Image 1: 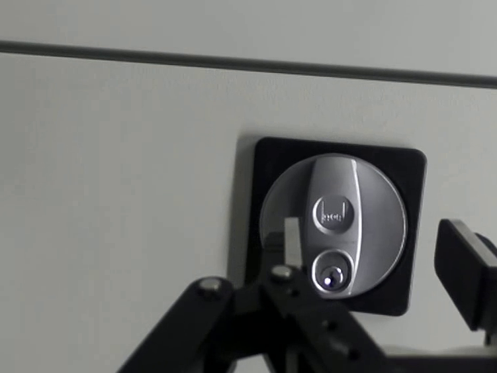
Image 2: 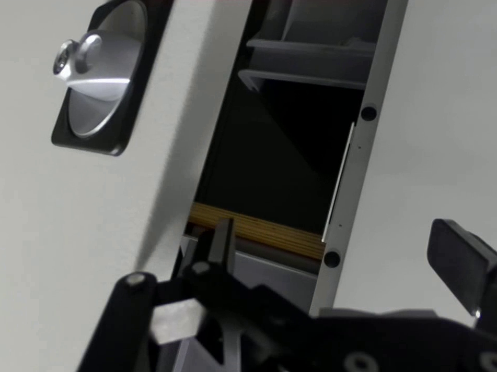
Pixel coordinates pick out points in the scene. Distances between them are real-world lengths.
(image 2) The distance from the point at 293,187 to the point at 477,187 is 748 mm.
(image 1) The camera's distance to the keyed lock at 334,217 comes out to 218 mm.
